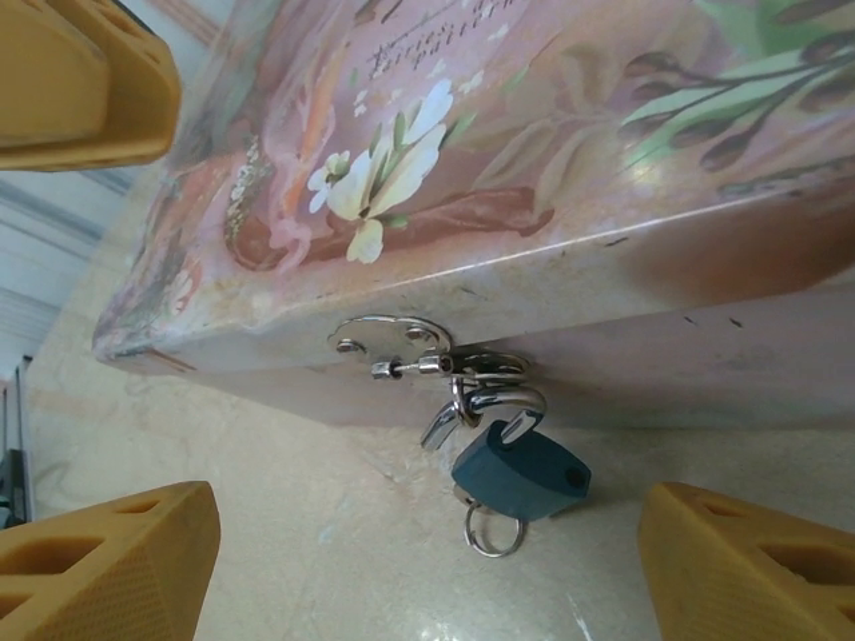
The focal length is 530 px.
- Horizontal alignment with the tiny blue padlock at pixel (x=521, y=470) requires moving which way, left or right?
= right
